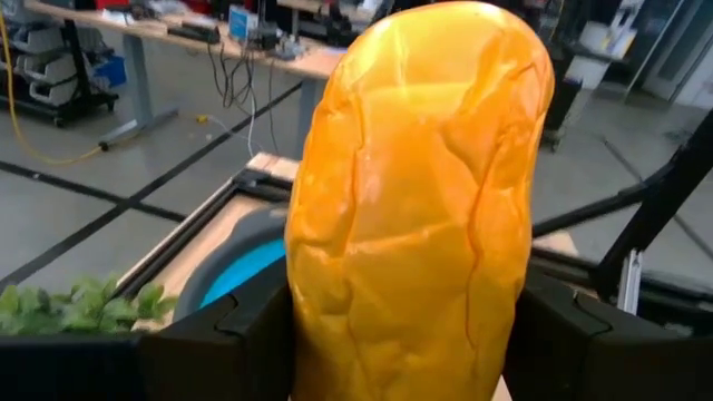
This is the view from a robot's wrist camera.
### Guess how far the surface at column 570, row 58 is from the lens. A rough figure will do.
3.4 metres

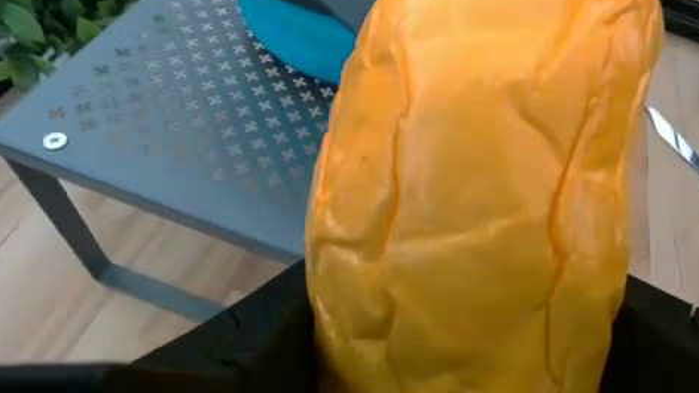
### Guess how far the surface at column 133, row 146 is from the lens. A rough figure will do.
0.2 metres

